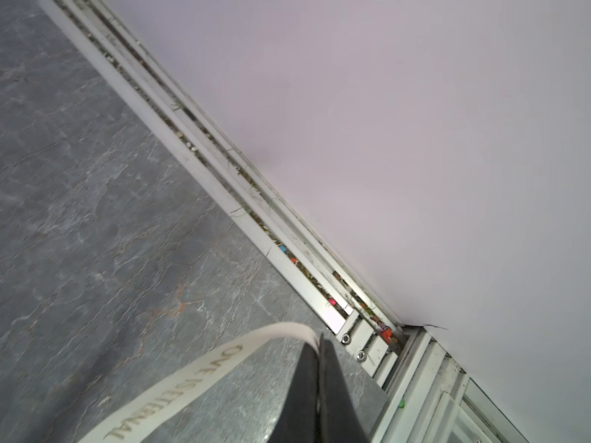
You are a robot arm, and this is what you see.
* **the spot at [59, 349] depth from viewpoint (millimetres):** 246
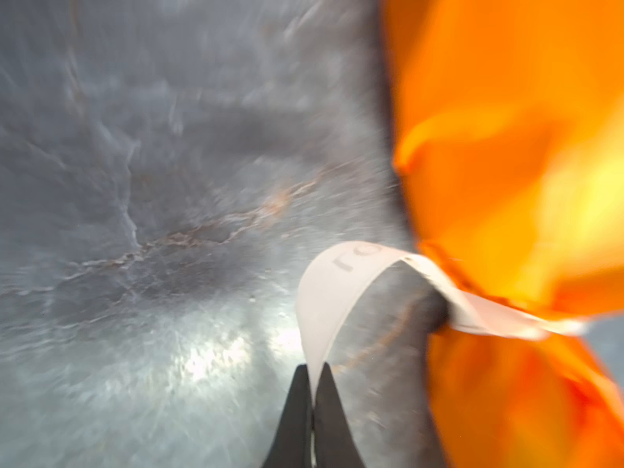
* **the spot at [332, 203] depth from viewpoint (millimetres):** 143
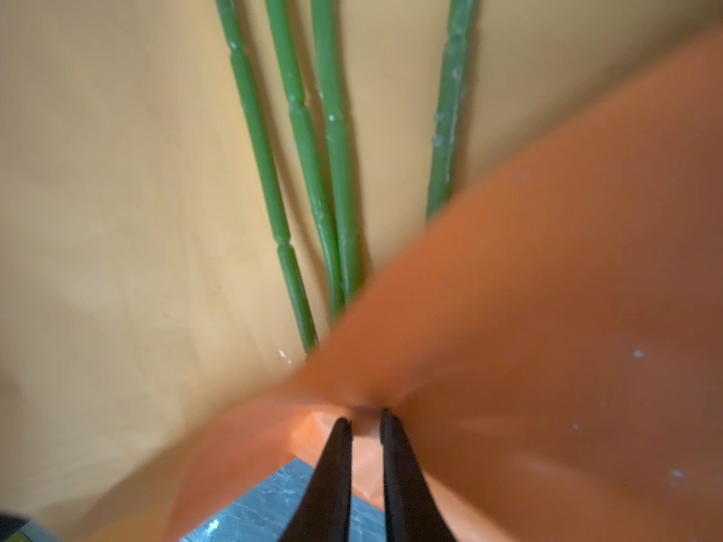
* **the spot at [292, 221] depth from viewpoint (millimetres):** 94
